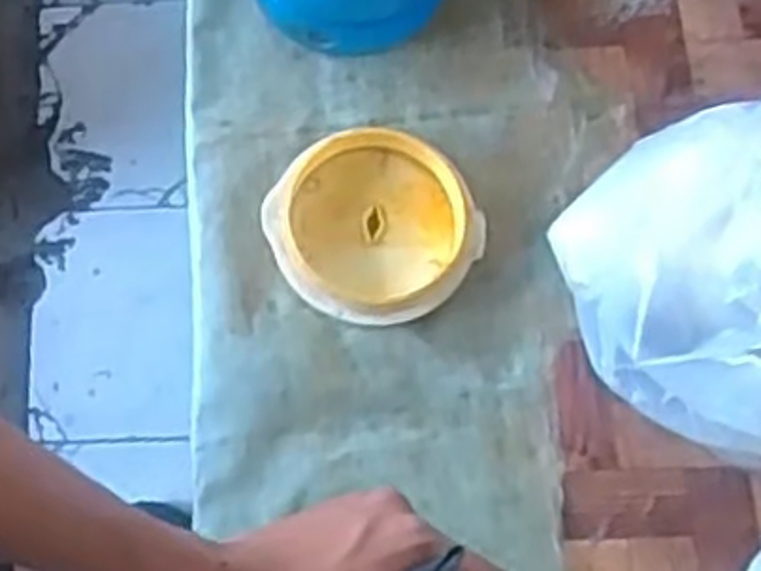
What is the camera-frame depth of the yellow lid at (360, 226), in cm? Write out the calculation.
Opposite edges: (261, 226), (487, 226)
Physical size across the line of sight ≈ 13.4 cm
Size in the image = 487 - 261 = 226 px
Focal length ≈ 1220 px
Distance from the camera = focal length × physical size / size in the image = 1220 × 13.4 / 226 = 72.3 cm
